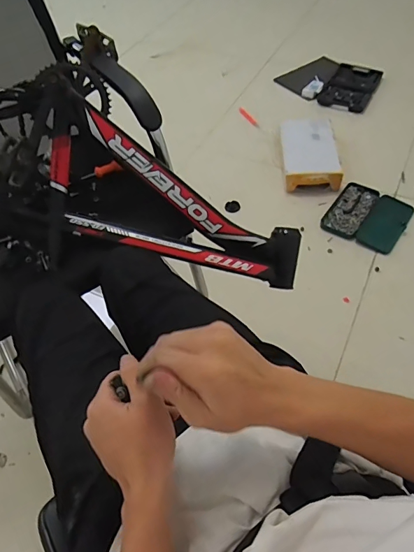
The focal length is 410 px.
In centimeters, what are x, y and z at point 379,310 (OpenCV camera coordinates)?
(49.3, 9.9, 118.5)

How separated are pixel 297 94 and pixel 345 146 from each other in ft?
1.580

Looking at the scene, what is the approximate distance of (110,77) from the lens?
0.785 metres

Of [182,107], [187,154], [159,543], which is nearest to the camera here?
[159,543]

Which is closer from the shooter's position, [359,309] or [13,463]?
[13,463]

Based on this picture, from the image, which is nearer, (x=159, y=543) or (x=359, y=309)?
(x=159, y=543)

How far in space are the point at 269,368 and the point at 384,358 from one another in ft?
2.887

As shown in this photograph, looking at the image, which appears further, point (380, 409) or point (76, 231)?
point (76, 231)

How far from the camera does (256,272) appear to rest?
0.808m

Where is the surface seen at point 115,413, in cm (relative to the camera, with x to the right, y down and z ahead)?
(-7.9, 11.9, 36.0)

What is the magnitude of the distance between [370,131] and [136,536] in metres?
1.561

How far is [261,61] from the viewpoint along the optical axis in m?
2.064

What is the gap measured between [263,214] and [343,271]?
339 mm

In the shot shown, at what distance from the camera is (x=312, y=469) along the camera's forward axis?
36.6cm

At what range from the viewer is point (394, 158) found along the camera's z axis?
4.900ft

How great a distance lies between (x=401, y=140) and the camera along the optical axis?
152.3 cm

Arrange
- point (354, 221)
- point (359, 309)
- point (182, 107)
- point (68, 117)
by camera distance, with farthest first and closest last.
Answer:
point (182, 107), point (354, 221), point (359, 309), point (68, 117)

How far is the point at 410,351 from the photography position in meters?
1.112

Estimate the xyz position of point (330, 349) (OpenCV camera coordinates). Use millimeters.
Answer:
(343, 203, 1150)

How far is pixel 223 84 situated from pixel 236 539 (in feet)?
6.558

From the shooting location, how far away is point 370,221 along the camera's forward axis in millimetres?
1373

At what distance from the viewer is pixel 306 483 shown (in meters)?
0.358

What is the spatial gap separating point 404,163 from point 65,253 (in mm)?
1265
